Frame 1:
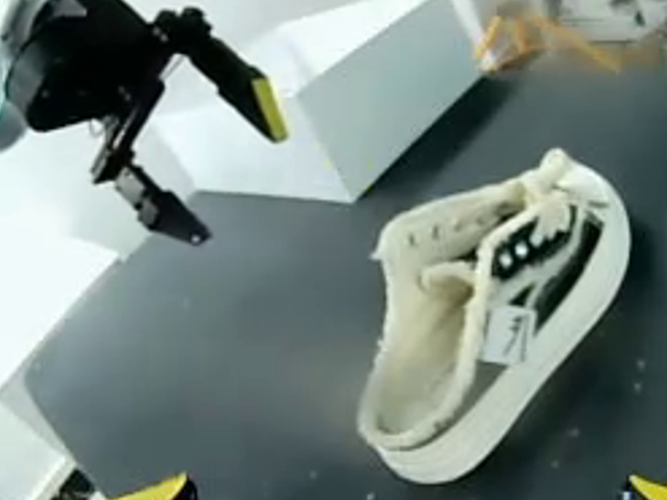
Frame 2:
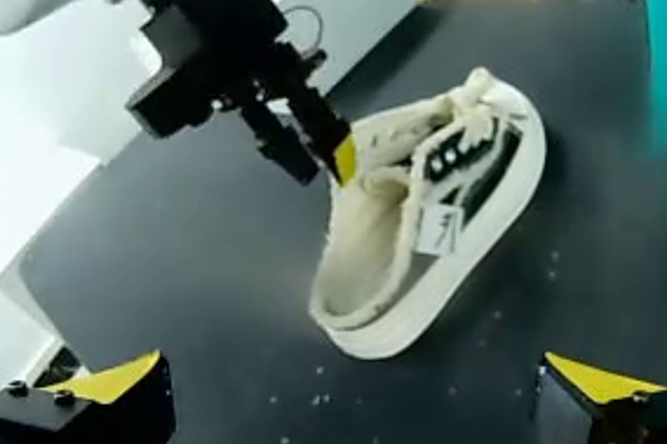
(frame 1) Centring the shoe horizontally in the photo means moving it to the left.
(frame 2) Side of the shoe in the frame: right.
